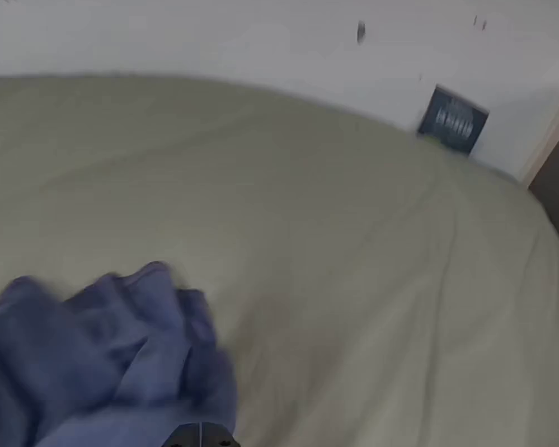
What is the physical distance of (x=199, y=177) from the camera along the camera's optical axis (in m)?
0.397

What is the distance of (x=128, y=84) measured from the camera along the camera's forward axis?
62.3 centimetres

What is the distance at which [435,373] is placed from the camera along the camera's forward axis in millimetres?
271

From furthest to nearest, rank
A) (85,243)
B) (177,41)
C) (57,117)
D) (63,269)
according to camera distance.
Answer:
(177,41) → (57,117) → (85,243) → (63,269)

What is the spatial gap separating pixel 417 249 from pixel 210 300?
26.9cm

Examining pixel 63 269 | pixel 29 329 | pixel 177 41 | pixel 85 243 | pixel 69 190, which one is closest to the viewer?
pixel 29 329

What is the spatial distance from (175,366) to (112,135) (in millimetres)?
389

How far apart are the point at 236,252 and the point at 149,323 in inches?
4.63

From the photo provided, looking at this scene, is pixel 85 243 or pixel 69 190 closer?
pixel 85 243

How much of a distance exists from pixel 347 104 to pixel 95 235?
70.1 cm

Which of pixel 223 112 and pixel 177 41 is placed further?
pixel 177 41

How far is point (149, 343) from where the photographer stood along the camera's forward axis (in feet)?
0.702

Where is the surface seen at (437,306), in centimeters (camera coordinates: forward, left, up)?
(33.0, -18.3, -8.3)

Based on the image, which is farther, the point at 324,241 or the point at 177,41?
the point at 177,41

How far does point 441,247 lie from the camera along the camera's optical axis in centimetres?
40.6

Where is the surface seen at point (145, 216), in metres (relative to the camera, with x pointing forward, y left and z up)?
(0.328, 0.145, 0.012)

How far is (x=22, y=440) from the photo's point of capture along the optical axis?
0.133 m

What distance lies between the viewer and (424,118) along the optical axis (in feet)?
2.592

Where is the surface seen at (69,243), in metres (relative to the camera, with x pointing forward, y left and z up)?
(0.279, 0.214, -0.013)

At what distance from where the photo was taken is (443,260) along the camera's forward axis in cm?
38.8

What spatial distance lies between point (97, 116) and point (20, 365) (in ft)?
1.521

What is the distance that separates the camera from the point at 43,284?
9.32 inches

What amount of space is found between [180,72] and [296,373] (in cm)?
78.5
